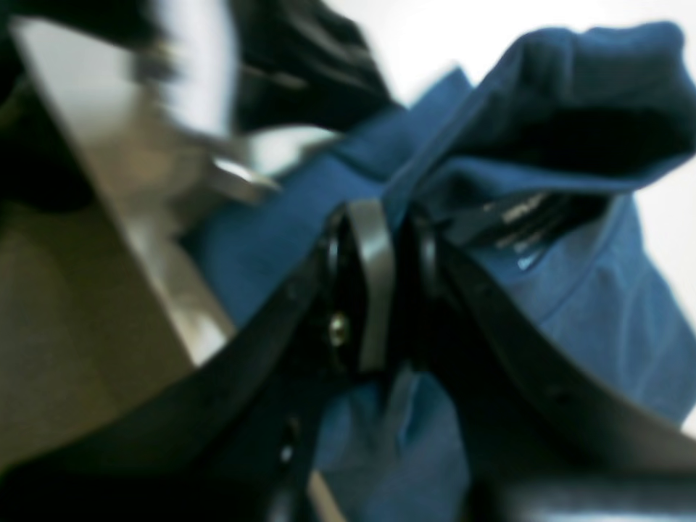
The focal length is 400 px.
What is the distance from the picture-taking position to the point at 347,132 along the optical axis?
0.186m

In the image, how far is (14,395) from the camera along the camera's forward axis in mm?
919

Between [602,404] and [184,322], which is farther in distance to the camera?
[184,322]

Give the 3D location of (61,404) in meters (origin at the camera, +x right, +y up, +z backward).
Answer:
(-0.605, -0.306, -0.914)

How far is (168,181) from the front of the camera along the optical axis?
0.197 m

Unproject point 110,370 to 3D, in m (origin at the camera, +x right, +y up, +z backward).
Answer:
(-0.506, -0.235, -0.914)

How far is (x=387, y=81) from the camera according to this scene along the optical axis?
199 millimetres

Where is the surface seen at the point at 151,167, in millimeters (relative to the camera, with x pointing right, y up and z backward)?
(-91, 44, -198)

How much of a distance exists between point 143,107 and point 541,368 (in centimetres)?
20.9

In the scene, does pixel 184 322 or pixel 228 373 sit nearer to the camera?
pixel 228 373

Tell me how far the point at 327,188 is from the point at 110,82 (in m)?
0.118

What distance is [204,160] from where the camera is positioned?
192mm

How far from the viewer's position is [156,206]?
197 mm

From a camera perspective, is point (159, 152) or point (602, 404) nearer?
point (602, 404)

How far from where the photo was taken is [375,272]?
0.310 feet

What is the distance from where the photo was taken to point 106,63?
0.663ft

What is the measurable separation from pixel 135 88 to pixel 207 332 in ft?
0.397

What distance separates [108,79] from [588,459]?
0.239 m

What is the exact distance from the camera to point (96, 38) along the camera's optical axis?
0.666 ft

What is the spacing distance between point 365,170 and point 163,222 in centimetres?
9.8

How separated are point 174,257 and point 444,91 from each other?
6.04 inches
